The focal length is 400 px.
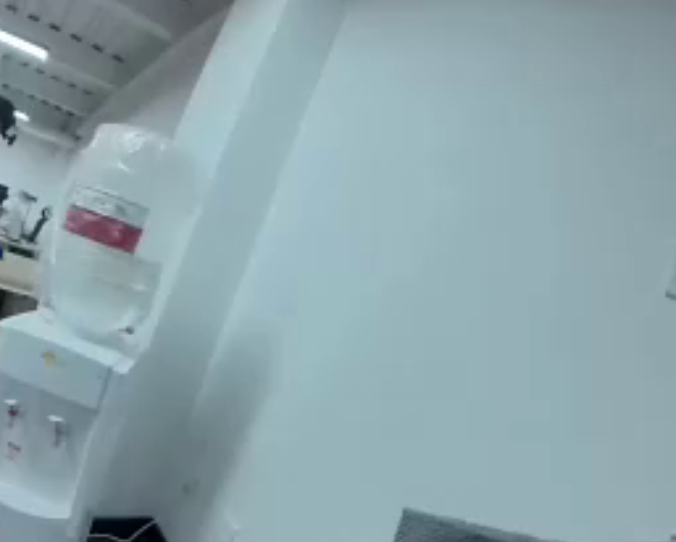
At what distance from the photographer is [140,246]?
72.9cm

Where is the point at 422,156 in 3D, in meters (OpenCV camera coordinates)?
(0.213, -0.288, 1.021)

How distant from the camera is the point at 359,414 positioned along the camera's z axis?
34.17 inches

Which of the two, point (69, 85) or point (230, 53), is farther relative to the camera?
point (69, 85)

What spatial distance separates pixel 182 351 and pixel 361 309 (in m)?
0.623

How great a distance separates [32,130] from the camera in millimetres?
4088

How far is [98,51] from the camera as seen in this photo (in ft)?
11.241

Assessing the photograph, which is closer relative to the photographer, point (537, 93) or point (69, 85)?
point (537, 93)

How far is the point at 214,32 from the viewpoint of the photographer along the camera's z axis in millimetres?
2447

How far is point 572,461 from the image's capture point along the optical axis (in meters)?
0.597

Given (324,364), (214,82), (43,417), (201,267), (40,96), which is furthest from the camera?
(40,96)

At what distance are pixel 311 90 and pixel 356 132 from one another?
0.333 m

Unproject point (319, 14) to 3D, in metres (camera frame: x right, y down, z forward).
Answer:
(-0.034, -0.935, 1.379)

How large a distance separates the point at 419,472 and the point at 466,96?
88.7cm

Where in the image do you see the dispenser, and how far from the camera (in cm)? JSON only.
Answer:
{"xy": [46, 422], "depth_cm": 62.6}

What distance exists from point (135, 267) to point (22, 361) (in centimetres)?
29.6

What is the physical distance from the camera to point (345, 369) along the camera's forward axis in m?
0.937

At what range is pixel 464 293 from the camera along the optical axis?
83.3cm
